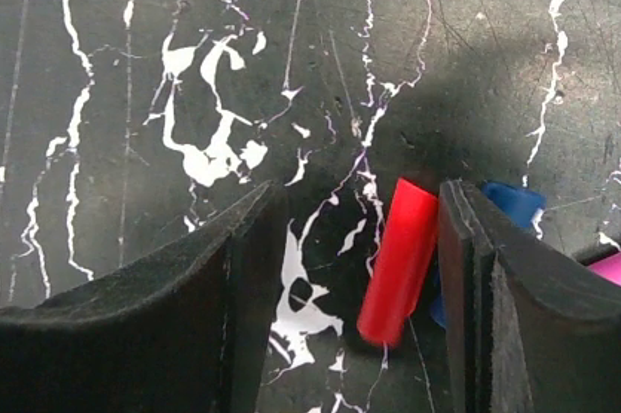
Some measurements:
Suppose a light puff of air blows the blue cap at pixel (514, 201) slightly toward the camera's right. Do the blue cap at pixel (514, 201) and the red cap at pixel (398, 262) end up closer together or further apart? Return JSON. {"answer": "further apart"}
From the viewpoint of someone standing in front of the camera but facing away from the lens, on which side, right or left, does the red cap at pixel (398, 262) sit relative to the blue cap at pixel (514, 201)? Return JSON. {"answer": "left"}
